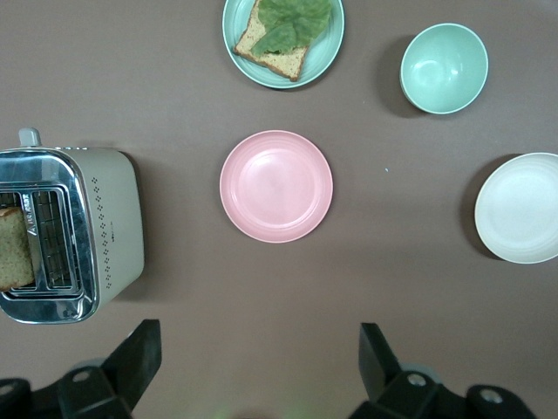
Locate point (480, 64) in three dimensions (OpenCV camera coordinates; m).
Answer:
(0.313, -0.234, 0.526)

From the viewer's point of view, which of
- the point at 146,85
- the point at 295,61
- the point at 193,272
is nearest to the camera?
the point at 295,61

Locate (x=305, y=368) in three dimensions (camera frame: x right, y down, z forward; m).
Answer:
(0.047, 0.309, 0.669)

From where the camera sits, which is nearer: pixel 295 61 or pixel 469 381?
pixel 295 61

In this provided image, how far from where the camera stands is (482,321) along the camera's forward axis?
64.0cm

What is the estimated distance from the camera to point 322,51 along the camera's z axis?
1.825 feet

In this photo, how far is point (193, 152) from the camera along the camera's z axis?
60.6 cm

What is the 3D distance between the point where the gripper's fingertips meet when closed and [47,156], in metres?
0.430

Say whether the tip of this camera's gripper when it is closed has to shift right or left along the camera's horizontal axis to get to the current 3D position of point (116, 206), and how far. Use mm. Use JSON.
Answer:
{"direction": "left", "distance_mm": 250}

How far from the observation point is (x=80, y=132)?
60.5 centimetres

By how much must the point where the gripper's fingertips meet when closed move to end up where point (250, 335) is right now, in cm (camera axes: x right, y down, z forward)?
(-5.1, 17.8, 49.8)

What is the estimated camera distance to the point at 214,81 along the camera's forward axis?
1.915 ft

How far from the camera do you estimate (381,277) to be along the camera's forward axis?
0.633 m

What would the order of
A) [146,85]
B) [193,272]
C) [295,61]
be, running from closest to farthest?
[295,61], [146,85], [193,272]

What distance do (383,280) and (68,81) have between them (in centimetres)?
67.2

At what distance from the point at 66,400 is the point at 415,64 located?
0.609 metres

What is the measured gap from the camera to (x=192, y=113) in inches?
23.40

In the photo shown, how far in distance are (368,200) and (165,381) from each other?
54.3 centimetres

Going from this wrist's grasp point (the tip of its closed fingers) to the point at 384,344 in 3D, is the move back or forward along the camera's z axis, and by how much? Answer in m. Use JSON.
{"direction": "back", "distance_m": 0.034}

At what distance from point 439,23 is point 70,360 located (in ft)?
3.073

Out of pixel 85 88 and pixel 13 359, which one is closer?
pixel 85 88

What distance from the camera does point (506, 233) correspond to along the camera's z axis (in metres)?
0.589

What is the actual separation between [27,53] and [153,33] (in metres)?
0.225

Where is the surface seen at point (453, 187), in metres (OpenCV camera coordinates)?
(0.307, -0.046, 0.600)

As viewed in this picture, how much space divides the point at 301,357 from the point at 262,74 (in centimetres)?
53.2

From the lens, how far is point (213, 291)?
65.0 cm
